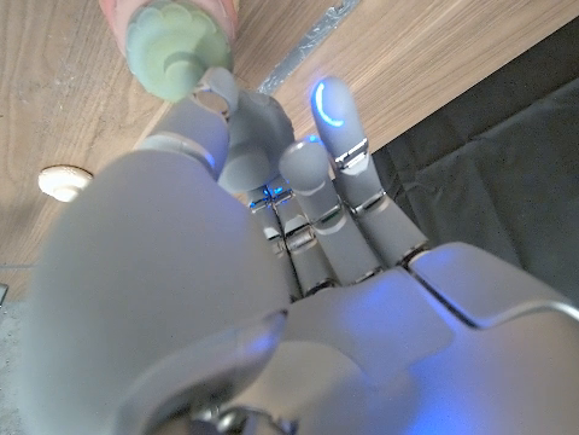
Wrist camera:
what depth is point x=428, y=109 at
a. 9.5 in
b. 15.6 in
b. 15.6 in
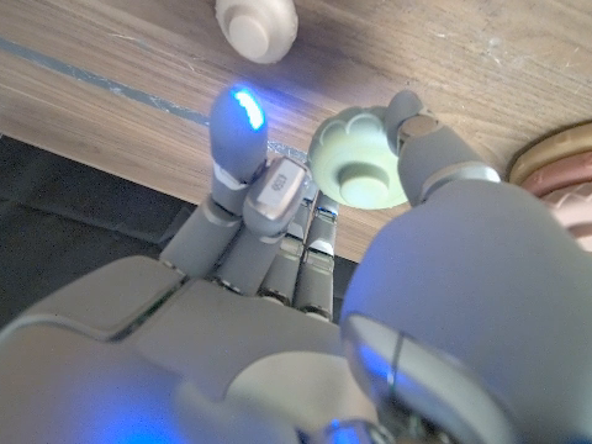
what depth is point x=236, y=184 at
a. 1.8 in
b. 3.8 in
b. 3.8 in
